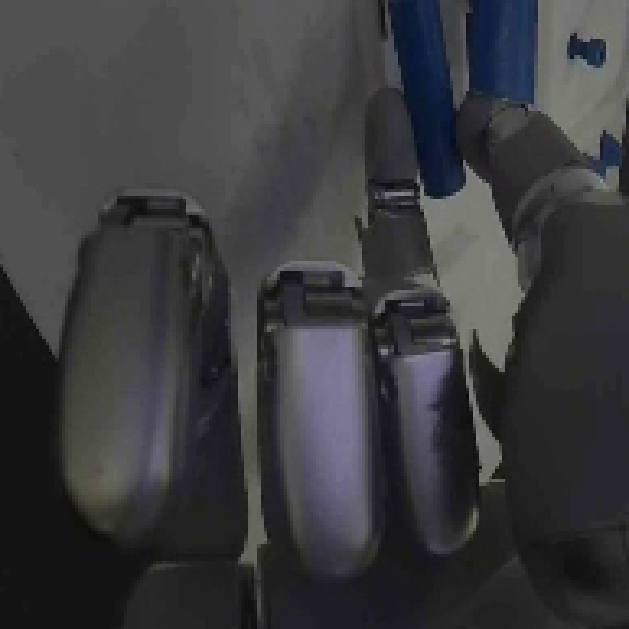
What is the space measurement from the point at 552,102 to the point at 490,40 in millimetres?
95

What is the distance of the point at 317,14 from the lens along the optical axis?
123 mm

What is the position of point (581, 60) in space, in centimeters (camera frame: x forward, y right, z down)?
(20.2, 15.1, -12.1)

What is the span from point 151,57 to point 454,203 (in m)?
0.139

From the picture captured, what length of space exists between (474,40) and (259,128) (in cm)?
8.0

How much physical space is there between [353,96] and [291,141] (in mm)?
26

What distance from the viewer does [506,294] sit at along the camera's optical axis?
0.251 meters

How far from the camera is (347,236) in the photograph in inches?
6.40

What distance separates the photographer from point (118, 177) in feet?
0.367

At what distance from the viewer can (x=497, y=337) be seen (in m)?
0.260

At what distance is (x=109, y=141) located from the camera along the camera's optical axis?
0.107 m

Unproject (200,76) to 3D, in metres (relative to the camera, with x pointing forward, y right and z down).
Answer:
(0.113, -0.034, -0.049)

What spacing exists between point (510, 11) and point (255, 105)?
0.090 m

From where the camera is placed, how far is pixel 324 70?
13.2 cm

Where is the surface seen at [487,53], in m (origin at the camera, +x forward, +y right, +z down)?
(0.134, 0.058, -0.075)

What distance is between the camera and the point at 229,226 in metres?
0.135

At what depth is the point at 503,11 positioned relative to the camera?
12.5 cm
